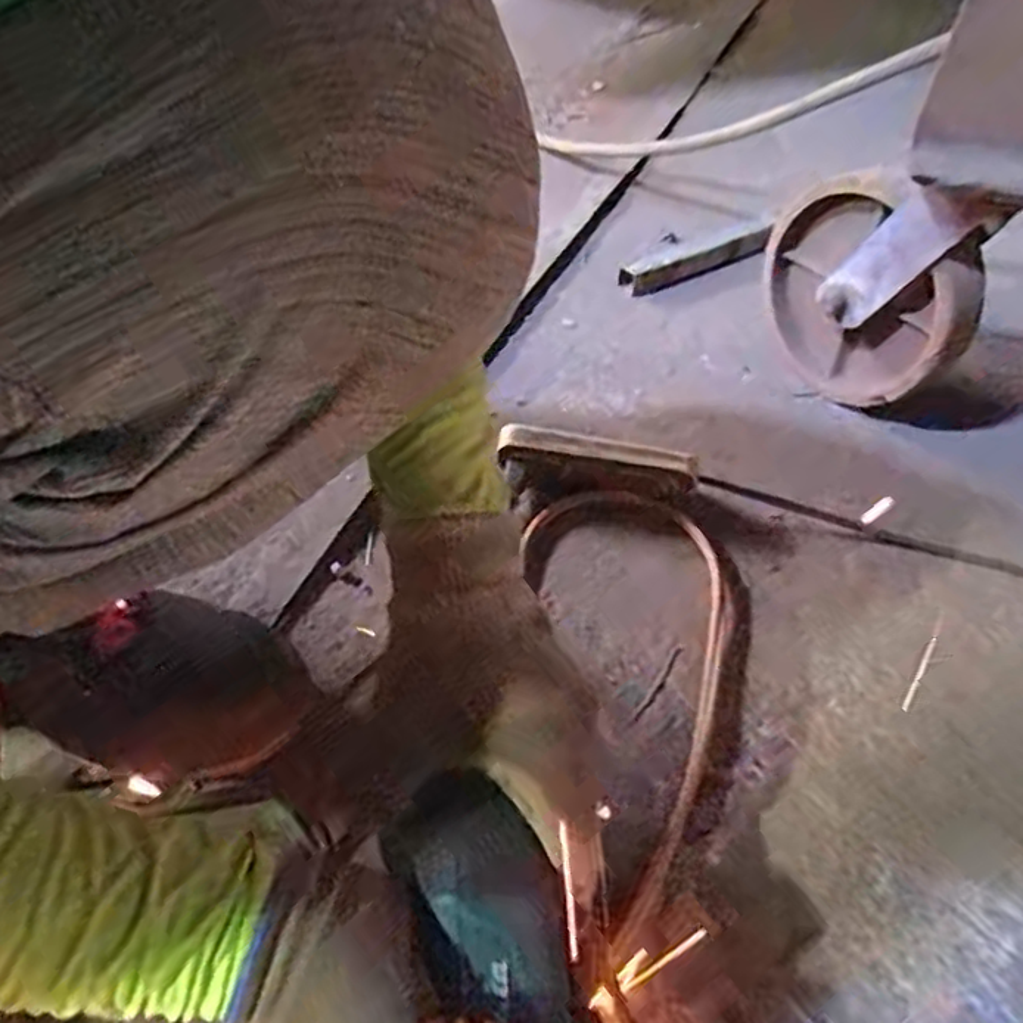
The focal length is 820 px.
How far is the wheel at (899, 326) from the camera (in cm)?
73.5
